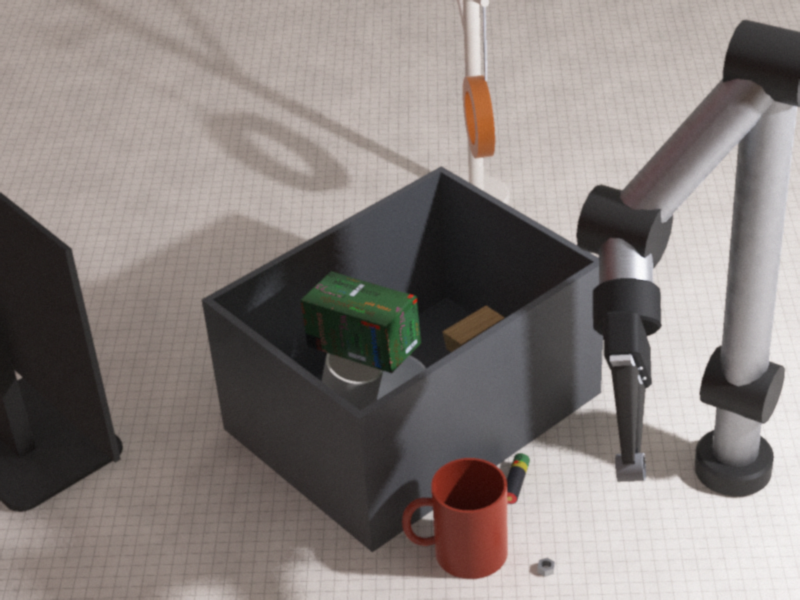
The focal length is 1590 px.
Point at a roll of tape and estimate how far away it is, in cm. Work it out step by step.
Location: (478, 116)
Opposite edges: (473, 76), (484, 157)
Span in pixels = √((484 − 473)² + (157 − 76)²) = 82 px
Real span ≈ 11.1 cm
Distance = focal length × real span / span in pixels = 1590 × 11.1 / 82 = 215.2 cm
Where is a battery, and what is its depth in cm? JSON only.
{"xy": [516, 476], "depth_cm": 196.7}
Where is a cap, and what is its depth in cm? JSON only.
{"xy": [631, 469], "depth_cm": 157.7}
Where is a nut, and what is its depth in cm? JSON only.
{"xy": [546, 570], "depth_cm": 186.1}
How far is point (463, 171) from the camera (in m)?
2.521
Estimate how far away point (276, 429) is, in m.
1.960
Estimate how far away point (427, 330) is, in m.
2.220
